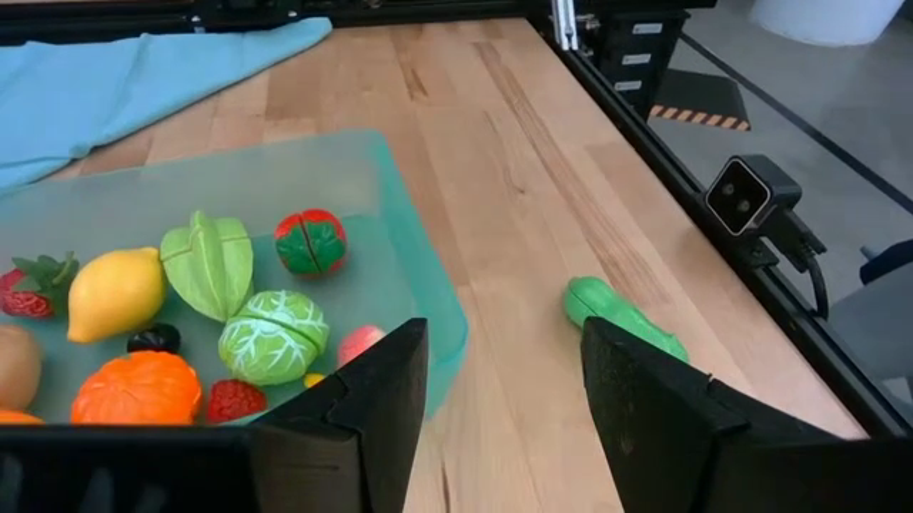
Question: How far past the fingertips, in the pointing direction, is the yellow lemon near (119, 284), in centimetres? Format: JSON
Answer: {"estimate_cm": 13.5}

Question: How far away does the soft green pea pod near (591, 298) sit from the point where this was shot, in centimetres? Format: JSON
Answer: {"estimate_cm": 26.9}

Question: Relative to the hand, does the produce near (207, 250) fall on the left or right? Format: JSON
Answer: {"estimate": "left"}

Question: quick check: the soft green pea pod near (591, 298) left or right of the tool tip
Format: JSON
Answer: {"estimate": "right"}

